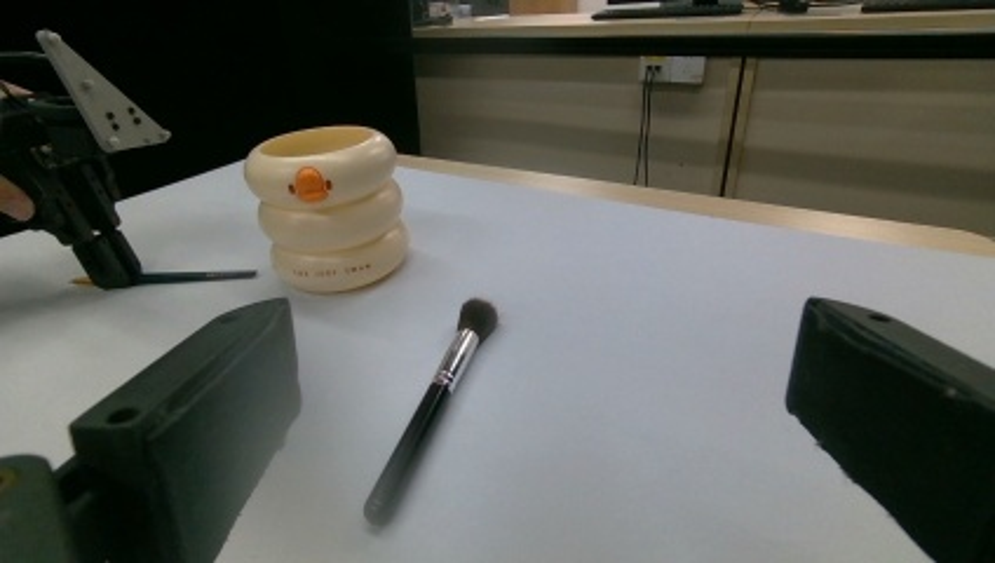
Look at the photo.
Operator: would the cup located at <327, 205> be more than 6 cm across
(a) Yes (b) No
Robot: (a) Yes
Operator: Is it the cup located at <327, 205> or the brush located at <435, 397> that's farther from the camera?
(a) the brush (b) the cup
Robot: (b) the cup
